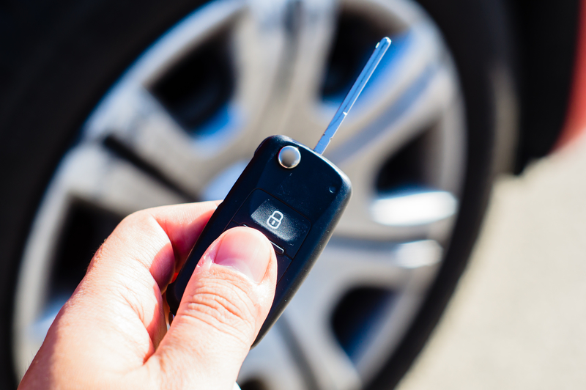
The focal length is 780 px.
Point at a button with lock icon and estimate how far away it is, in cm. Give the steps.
Location: (274, 221)
Endpoints: (245, 201), (304, 239)
Size in the image = sqrt((304 - 245)^2 + (239 - 201)^2) = 70 px
Actual size: about 2.4 cm
Depth = focal length * actual size / size in the image = 780 * 2.4 / 70 = 26.7 cm
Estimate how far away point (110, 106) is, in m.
0.324
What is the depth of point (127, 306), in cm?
25.1
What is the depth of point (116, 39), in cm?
31.9
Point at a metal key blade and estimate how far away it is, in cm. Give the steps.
Location: (353, 94)
Endpoints: (316, 152), (388, 38)
Size in the image = sqrt((388 - 316)^2 + (152 - 38)^2) = 135 px
Actual size: about 4.5 cm
Depth = focal length * actual size / size in the image = 780 * 4.5 / 135 = 26.0 cm
